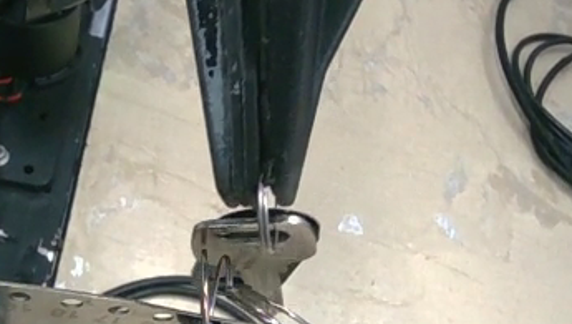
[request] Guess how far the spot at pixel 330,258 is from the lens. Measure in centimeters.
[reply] About 46.4 centimeters.
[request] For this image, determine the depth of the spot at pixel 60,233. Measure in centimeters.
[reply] About 41.7 centimeters.
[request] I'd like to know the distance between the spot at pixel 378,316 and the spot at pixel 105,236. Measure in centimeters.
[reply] About 17.6 centimeters.
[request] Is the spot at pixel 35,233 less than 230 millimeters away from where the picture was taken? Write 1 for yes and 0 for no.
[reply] 0
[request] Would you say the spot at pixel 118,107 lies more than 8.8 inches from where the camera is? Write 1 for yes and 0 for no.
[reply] 1
